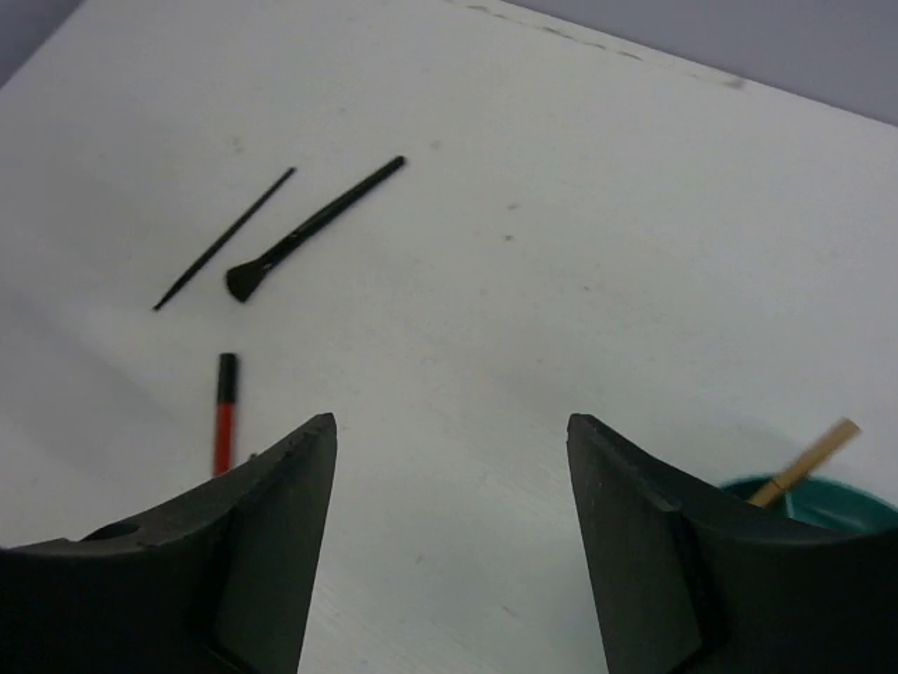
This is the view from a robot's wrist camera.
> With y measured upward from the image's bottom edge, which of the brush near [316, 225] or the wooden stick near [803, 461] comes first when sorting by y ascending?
The wooden stick.
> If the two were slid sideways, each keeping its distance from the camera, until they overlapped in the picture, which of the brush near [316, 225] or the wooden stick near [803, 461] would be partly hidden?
The brush.
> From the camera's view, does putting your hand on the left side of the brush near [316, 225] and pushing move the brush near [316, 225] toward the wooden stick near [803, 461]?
Yes.
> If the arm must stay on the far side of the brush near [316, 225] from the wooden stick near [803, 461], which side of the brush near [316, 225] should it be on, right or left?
Left.
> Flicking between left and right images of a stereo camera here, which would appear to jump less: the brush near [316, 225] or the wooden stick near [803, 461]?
The brush.
